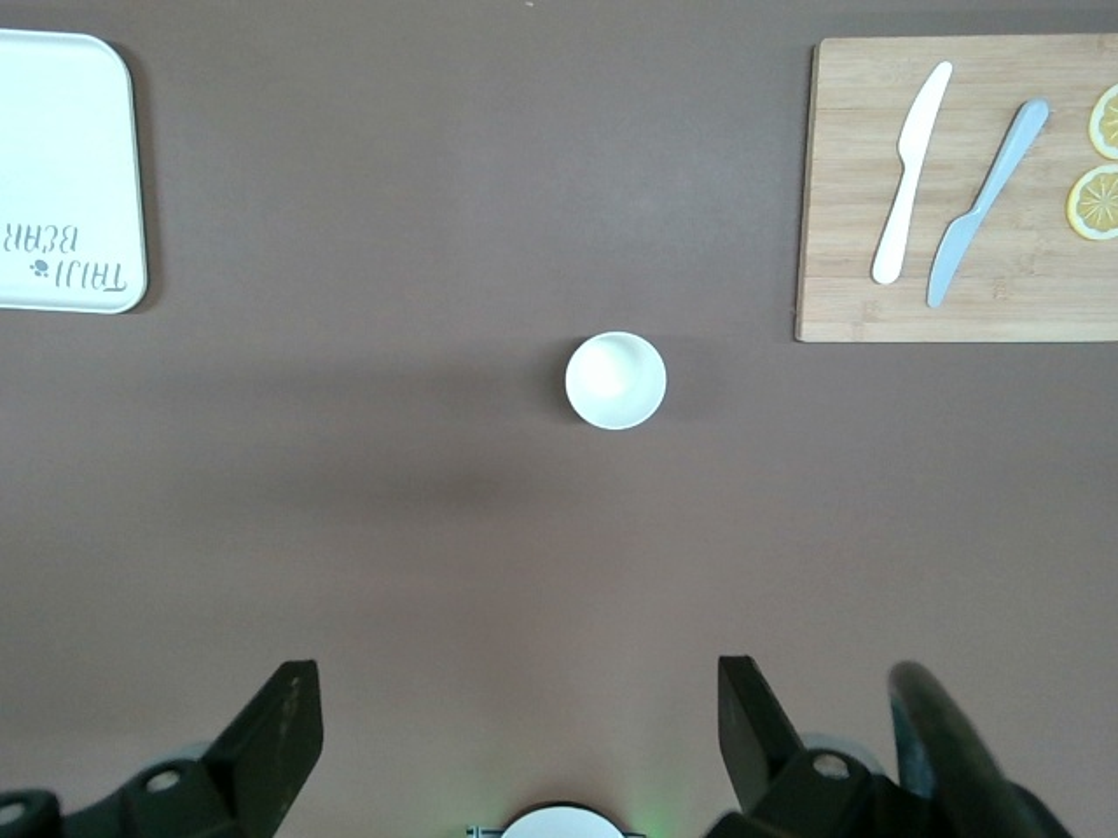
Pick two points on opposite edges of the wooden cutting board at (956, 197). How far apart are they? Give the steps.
Physical size ≈ 24.1 cm
Edge pixels: (956, 37), (956, 341)
Size in the image = 341 - 37 = 304 px
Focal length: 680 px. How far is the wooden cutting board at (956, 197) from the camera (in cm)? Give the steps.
Depth = focal length · physical size / size in the image = 680 · 24.1 / 304 = 53.9 cm
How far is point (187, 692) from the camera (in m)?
0.67
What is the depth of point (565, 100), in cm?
55.0
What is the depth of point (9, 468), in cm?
62.4
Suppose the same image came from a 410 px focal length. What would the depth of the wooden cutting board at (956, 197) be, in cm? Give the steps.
Depth = focal length · physical size / size in the image = 410 · 24.1 / 304 = 32.5 cm
